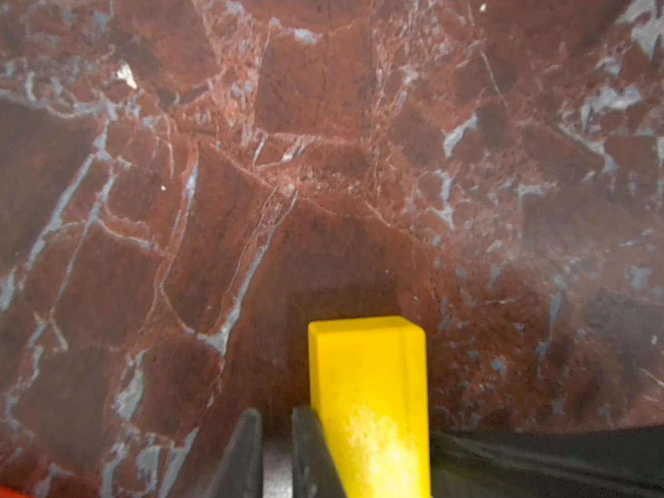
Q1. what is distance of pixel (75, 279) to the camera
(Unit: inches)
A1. 3.3 in

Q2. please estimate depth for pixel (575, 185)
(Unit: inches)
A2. 4.8 in

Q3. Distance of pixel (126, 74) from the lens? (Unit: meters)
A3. 0.086 m

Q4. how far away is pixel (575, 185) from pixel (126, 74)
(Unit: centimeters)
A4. 14.1 cm

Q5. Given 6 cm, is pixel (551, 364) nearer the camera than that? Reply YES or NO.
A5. NO

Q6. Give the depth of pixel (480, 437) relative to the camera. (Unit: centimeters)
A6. 9.8 cm

